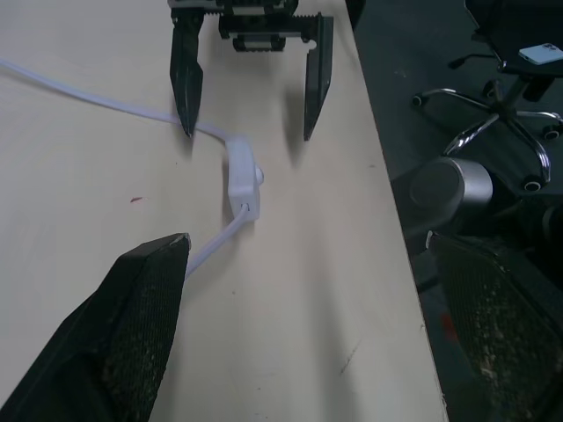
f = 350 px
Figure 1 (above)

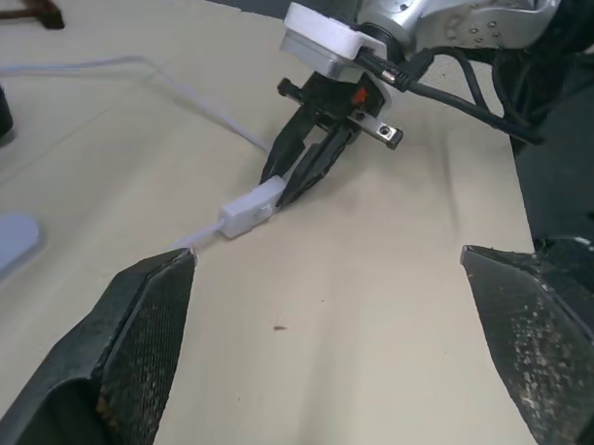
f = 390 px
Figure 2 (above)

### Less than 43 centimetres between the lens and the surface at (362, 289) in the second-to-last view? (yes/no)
yes

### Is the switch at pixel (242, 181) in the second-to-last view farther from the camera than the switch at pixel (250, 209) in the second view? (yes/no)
no

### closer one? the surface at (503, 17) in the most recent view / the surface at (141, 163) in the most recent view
the surface at (503, 17) in the most recent view

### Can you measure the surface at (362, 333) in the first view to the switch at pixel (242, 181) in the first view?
10.2 centimetres

